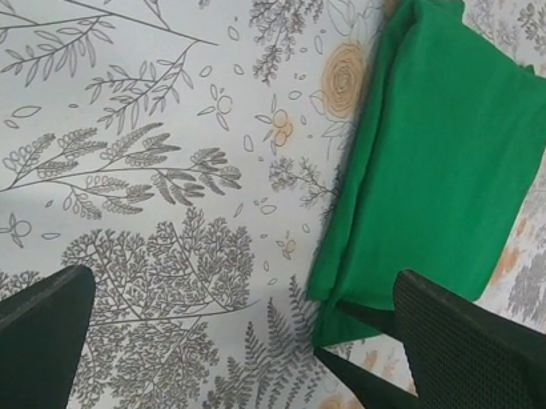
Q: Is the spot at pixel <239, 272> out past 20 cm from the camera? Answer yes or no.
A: yes
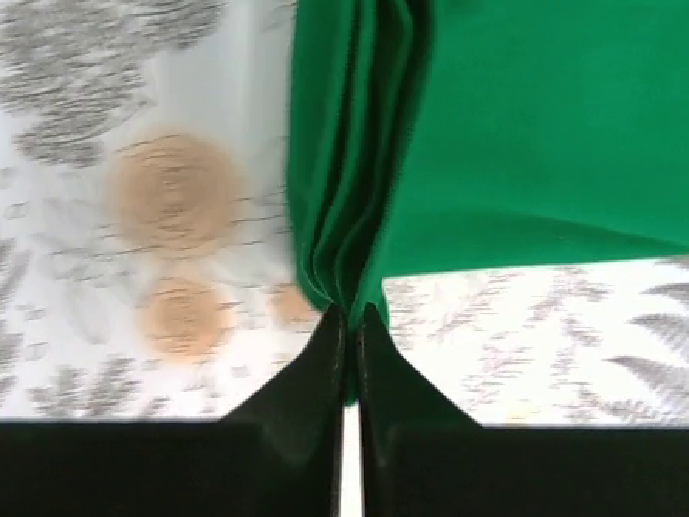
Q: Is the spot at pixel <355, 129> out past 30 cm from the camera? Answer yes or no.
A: no
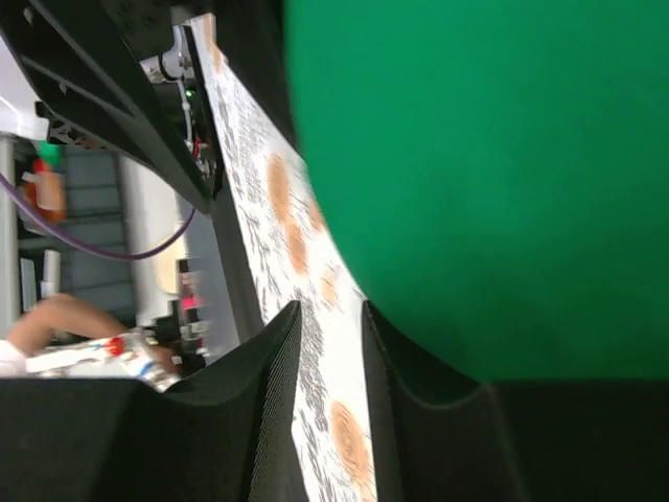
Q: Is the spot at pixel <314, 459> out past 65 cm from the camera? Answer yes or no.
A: no
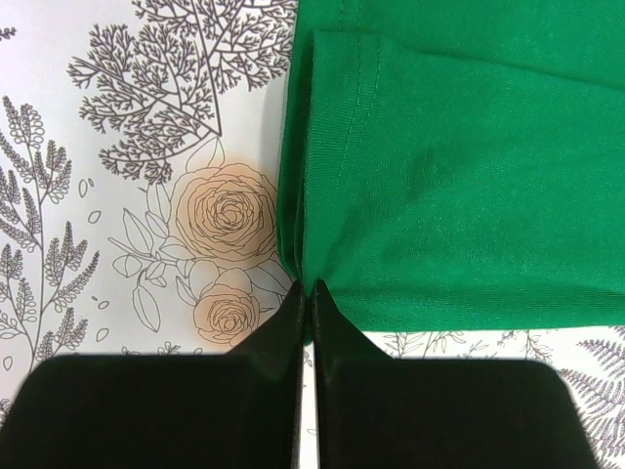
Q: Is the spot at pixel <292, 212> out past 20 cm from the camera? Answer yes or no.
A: no
